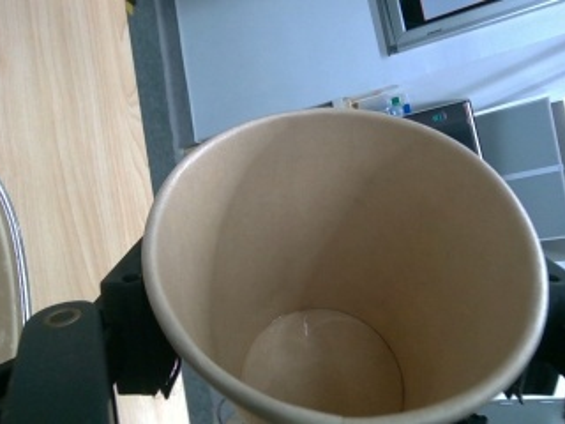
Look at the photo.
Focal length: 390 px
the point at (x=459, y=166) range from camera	8.6 centimeters
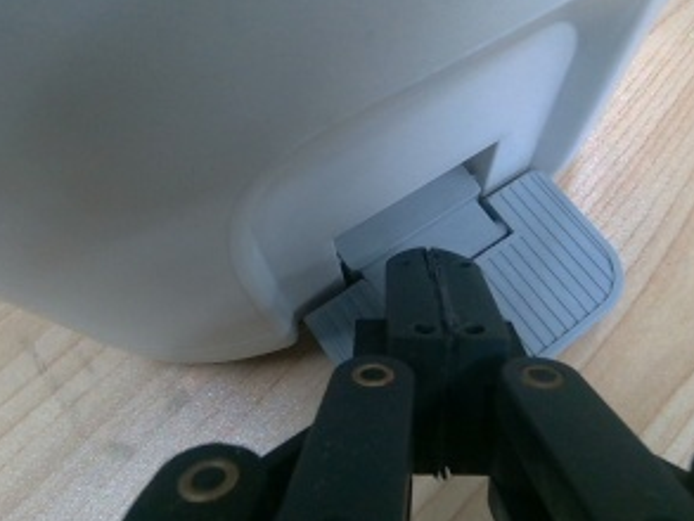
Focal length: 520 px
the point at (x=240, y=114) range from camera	5.4 centimeters
